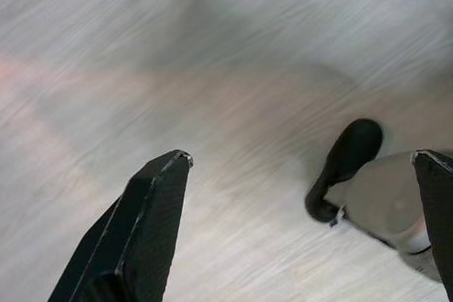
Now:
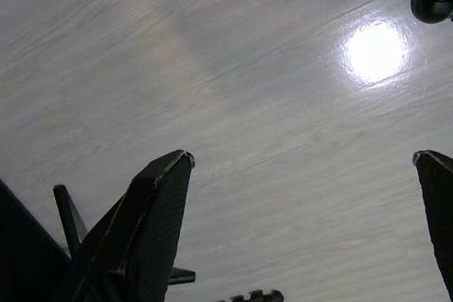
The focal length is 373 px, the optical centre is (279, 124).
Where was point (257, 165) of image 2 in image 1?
hidden
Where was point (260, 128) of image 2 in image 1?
hidden
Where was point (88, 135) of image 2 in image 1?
out of view
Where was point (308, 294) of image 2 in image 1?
out of view
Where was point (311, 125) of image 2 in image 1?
hidden
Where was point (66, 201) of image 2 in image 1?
out of view
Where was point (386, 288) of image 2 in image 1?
out of view
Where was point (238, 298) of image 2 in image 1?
out of view
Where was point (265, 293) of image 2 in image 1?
out of view
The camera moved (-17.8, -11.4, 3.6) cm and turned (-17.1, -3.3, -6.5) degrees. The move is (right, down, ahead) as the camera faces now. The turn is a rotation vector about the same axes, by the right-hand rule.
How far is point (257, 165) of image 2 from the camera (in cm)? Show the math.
Same point in image 1: hidden, so can't triangulate
Estimated depth ≈ 64.2 cm
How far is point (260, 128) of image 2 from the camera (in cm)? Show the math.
Same point in image 1: hidden, so can't triangulate
Estimated depth ≈ 62.2 cm
